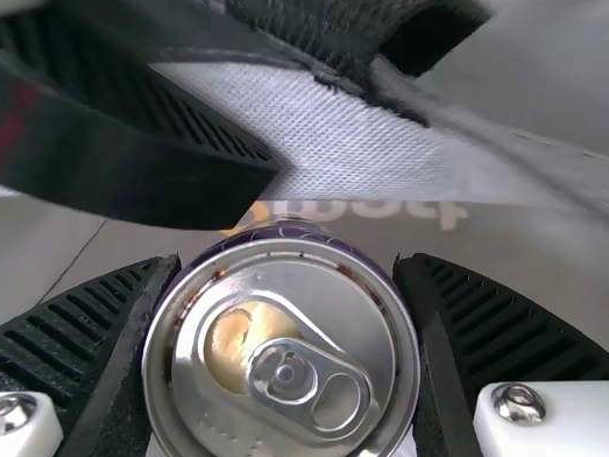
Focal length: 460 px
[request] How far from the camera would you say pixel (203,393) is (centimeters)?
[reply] around 9.2 cm
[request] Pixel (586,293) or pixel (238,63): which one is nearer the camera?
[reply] pixel (238,63)
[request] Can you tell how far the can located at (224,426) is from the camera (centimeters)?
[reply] around 9.2 cm
